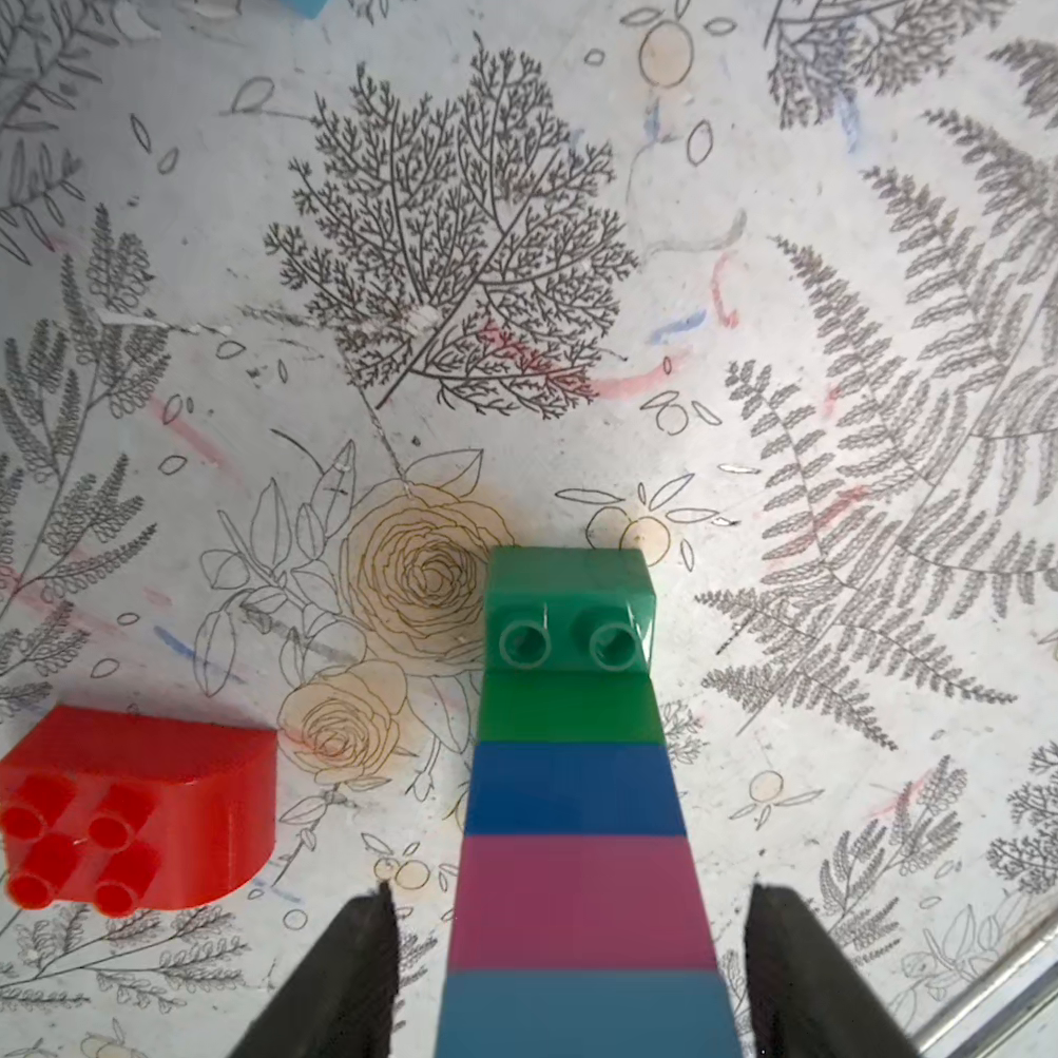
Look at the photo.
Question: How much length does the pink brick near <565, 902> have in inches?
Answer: 1.2 inches.

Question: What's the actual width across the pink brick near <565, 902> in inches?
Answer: 0.6 inches.

